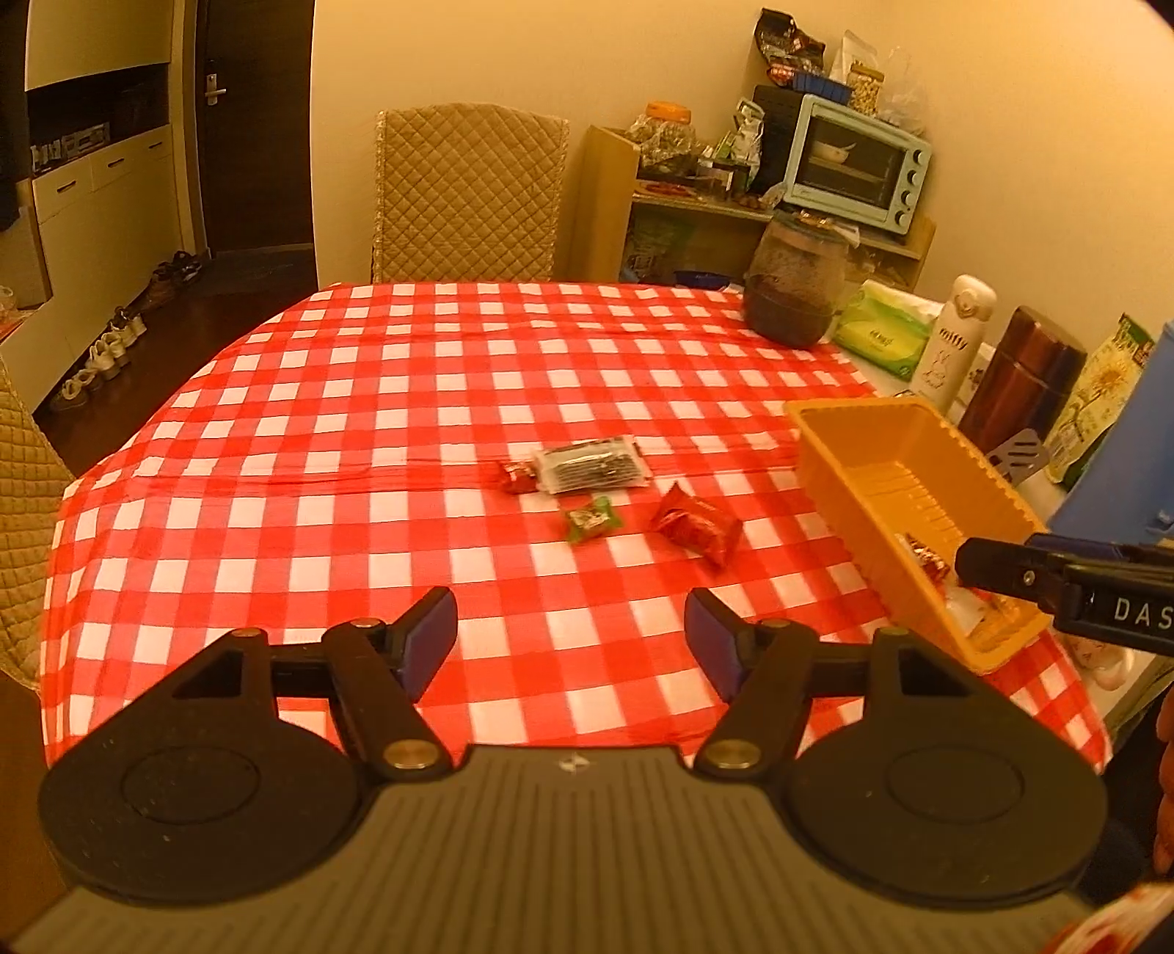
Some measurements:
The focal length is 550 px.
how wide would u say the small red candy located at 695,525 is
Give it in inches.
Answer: 1.4in
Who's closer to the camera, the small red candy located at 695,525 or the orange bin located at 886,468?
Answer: The small red candy
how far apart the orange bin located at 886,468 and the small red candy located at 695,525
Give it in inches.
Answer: 10.4in
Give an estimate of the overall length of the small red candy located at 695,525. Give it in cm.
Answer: 6.0cm
